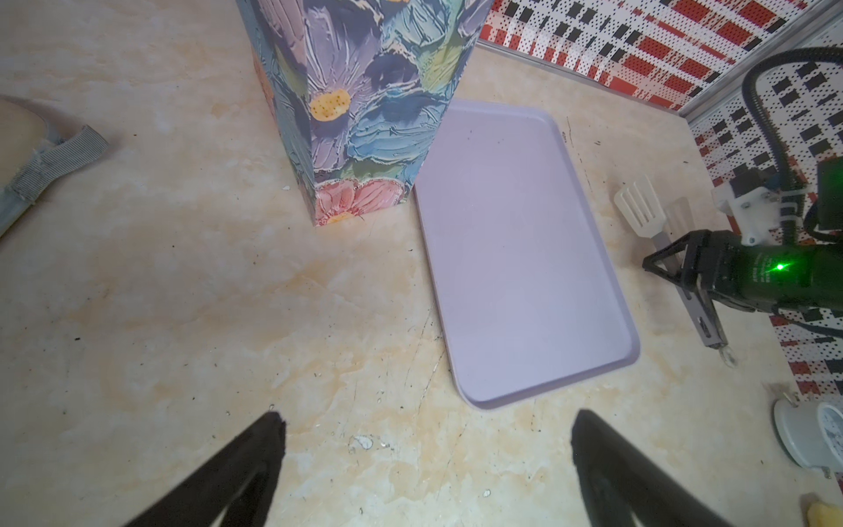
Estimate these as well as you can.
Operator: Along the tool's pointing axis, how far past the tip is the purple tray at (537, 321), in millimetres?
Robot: around 225 millimetres
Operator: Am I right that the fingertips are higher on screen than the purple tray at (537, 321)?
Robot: no
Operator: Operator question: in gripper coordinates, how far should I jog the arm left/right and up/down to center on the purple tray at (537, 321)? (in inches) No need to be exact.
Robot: right 5 inches and down 5 inches
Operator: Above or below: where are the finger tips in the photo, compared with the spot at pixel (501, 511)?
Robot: above
